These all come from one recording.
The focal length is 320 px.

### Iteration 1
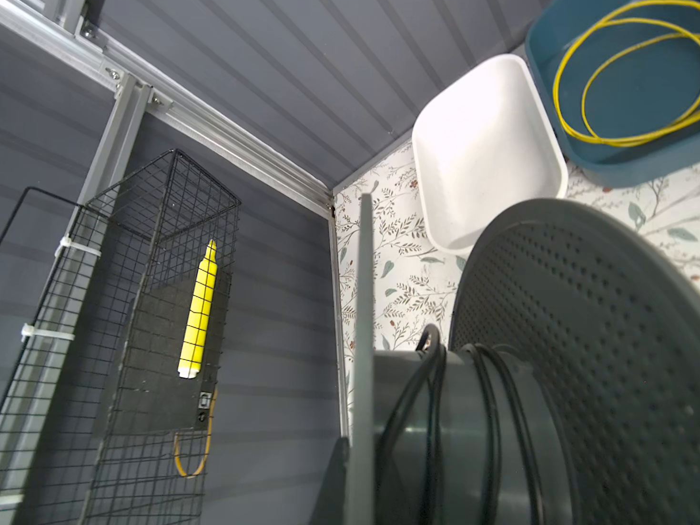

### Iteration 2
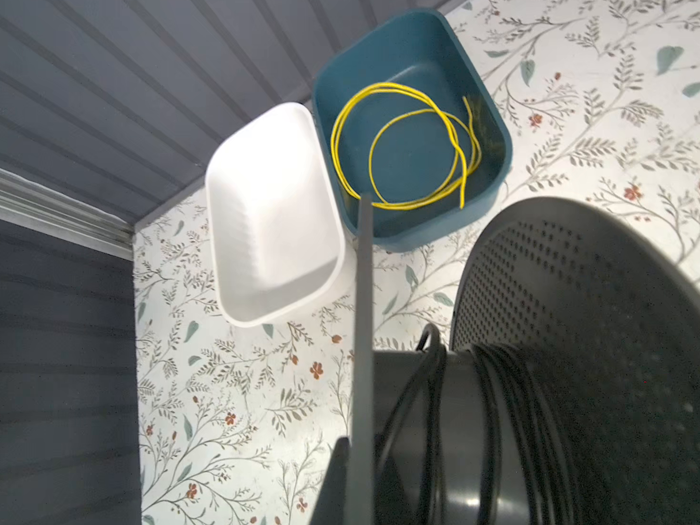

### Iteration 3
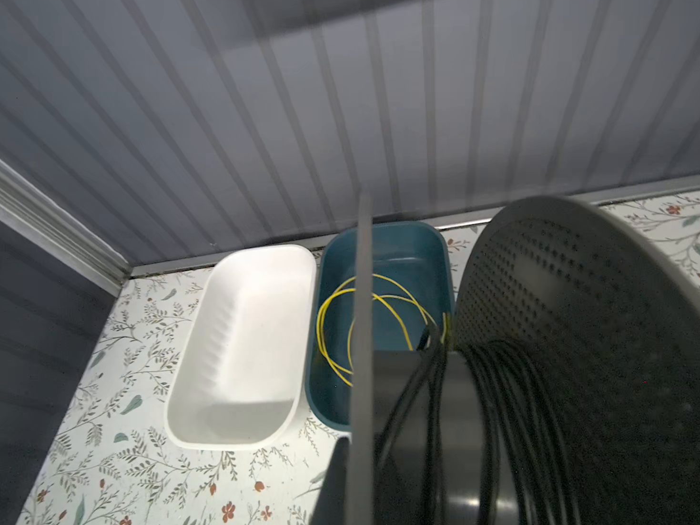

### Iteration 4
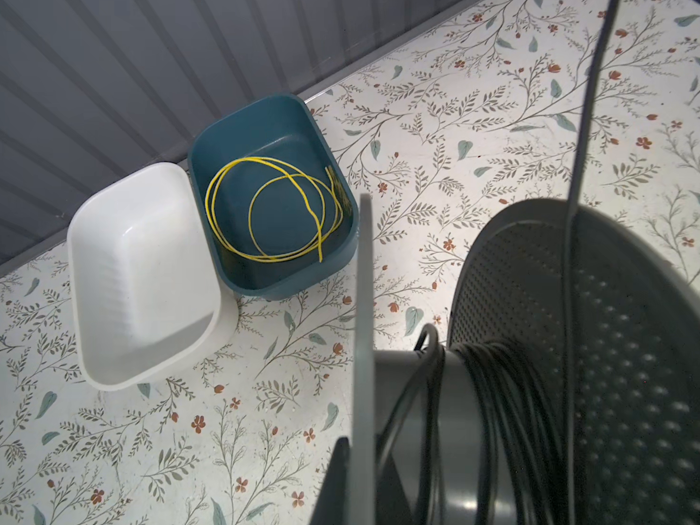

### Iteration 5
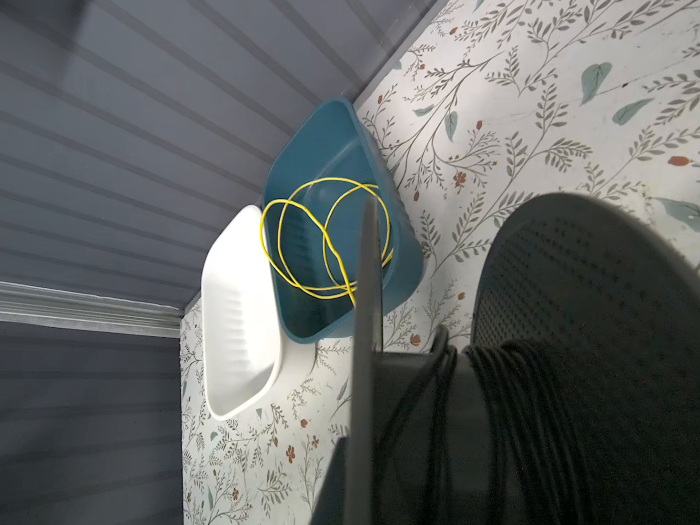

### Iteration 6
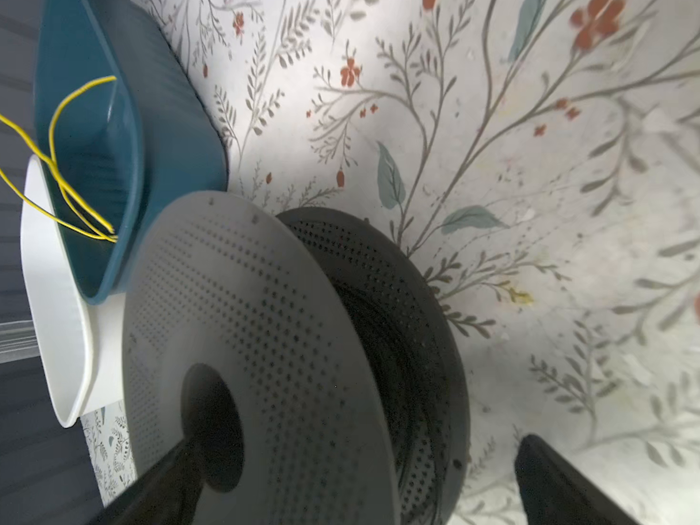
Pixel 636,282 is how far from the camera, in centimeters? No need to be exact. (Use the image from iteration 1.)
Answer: The z-distance from the camera to pixel 636,282 is 7 centimetres.
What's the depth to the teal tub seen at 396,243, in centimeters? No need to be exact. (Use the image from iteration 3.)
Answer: The range from the camera to the teal tub seen at 396,243 is 45 centimetres.
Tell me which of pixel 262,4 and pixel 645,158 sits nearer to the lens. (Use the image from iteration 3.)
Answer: Of the two, pixel 262,4 and pixel 645,158, the one nearest the camera is pixel 262,4.
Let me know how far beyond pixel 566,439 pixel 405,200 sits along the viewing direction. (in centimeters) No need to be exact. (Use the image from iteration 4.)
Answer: The depth gap between pixel 566,439 and the farther pixel 405,200 is 33 centimetres.
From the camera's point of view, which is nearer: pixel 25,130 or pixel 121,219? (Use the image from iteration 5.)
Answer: In the depth comparison of pixel 25,130 and pixel 121,219, the closer one is pixel 25,130.
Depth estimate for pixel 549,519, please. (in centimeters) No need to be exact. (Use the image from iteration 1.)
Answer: Judging by eye, pixel 549,519 is 7 centimetres from the camera.
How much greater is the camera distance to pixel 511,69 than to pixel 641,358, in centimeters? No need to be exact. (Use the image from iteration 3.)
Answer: The offset in depth of pixel 511,69 relative to pixel 641,358 is 29 centimetres.
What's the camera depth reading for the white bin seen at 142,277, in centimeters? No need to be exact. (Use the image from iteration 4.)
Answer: Along the camera's viewing axis, the white bin seen at 142,277 is 44 centimetres out.
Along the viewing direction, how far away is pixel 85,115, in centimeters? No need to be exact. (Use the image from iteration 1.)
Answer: The range from the camera to pixel 85,115 is 43 centimetres.
